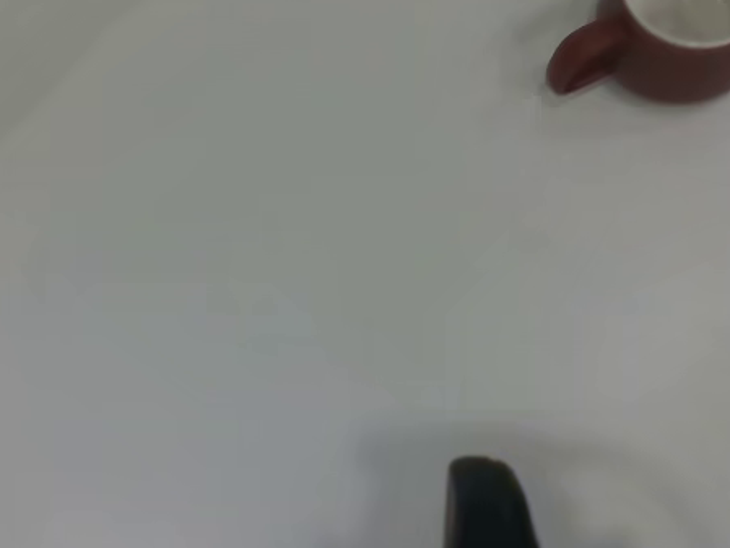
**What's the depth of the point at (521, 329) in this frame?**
58.7 cm.

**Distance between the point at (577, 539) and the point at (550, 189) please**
20.2 cm.

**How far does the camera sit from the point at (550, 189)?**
59.7 cm.

